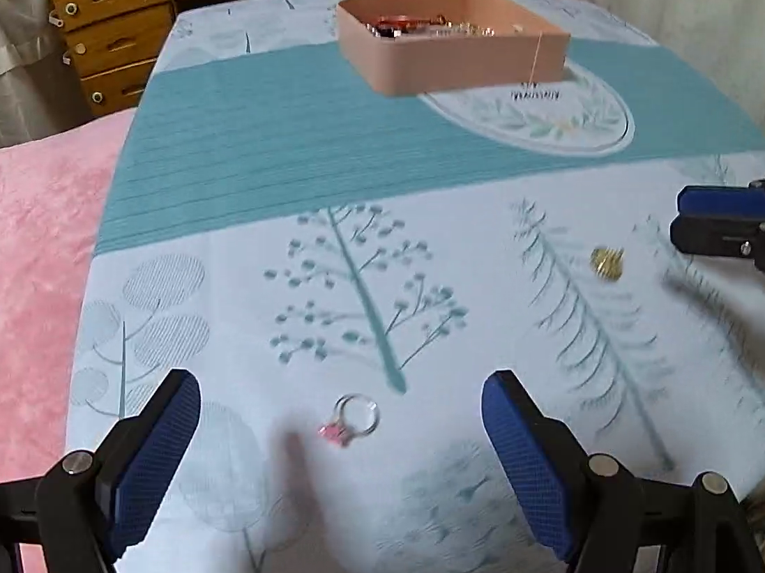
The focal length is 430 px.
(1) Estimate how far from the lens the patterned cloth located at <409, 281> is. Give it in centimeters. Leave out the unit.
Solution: 19.5
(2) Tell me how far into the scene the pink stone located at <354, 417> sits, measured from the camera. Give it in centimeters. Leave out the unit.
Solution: 15.6
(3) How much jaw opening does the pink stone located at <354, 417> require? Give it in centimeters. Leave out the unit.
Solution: 1.7
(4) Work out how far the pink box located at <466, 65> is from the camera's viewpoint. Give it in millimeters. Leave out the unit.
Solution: 291
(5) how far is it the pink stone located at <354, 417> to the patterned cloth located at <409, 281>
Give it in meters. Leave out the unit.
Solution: 0.069
